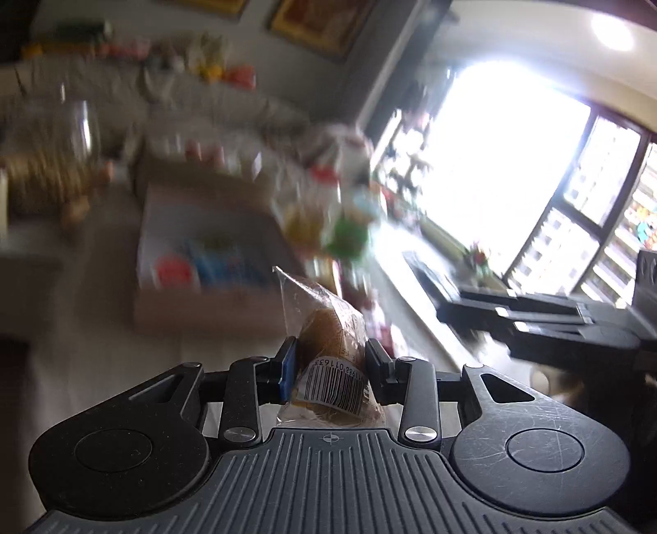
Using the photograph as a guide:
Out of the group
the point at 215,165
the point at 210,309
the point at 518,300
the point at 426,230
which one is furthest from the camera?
the point at 426,230

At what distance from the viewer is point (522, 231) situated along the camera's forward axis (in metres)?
2.561

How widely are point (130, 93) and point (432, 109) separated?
2.815 meters

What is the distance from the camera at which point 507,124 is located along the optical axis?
101.57 inches

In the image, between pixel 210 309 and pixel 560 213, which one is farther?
pixel 560 213

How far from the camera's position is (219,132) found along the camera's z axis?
1544mm

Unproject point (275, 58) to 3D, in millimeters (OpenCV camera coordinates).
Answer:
(-403, -1587, 1888)

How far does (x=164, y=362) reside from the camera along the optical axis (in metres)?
0.254

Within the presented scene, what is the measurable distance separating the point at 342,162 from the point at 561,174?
7.144 feet

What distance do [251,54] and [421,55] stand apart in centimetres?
130.8

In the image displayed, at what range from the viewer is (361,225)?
61.5 cm

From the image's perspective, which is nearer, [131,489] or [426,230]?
[131,489]

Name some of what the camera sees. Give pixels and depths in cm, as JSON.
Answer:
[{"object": "pink box", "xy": [213, 263], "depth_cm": 38.6}]

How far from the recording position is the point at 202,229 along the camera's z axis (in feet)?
1.426

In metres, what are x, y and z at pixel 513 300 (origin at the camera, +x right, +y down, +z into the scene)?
(0.150, 0.026, 0.216)

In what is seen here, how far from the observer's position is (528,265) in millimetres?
2536

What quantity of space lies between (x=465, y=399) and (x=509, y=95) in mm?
3645

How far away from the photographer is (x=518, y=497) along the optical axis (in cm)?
3.6
